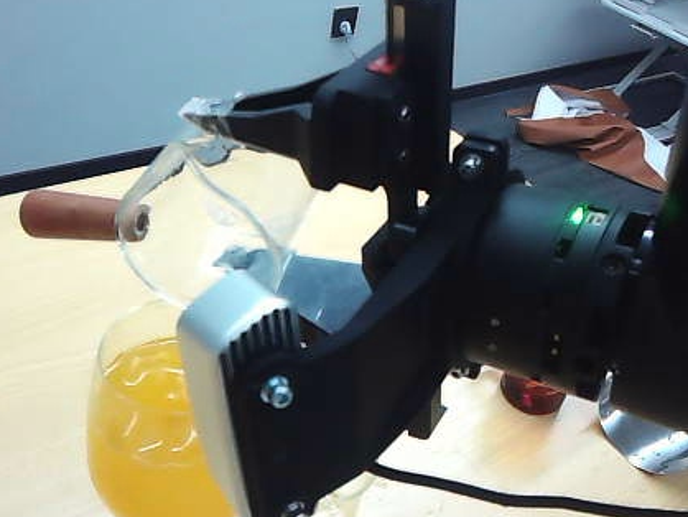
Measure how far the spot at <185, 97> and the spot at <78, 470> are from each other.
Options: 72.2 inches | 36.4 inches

72.2 inches

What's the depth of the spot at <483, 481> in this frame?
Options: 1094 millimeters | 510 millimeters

510 millimeters

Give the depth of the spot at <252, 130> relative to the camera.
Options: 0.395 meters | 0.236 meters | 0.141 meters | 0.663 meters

0.236 meters

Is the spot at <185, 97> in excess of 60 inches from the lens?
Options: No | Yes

Yes

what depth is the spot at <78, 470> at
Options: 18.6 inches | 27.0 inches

18.6 inches

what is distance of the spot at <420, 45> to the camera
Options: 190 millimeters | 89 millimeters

190 millimeters

